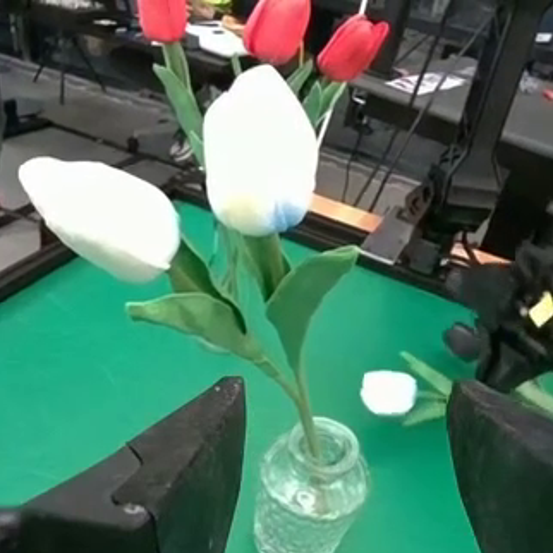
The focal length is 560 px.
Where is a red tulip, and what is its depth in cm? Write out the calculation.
Position in the image: (347, 54)
Endpoints: (335, 35), (371, 61)
Size in pixels = √((371 - 335)² + (61 - 35)²) = 44 px
Actual size ≈ 2.8 cm
Depth = focal length × actual size / size in pixels = 560 × 2.8 / 44 = 35.6 cm
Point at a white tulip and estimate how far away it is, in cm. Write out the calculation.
Position in the image: (256, 131)
Endpoints: (204, 154), (317, 147)
Size in pixels = √((317 - 204)² + (154 - 147)²) = 113 px
Actual size ≈ 3.2 cm
Depth = focal length × actual size / size in pixels = 560 × 3.2 / 113 = 15.9 cm
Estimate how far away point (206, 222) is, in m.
0.751
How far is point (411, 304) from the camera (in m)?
0.682
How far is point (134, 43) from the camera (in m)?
1.926
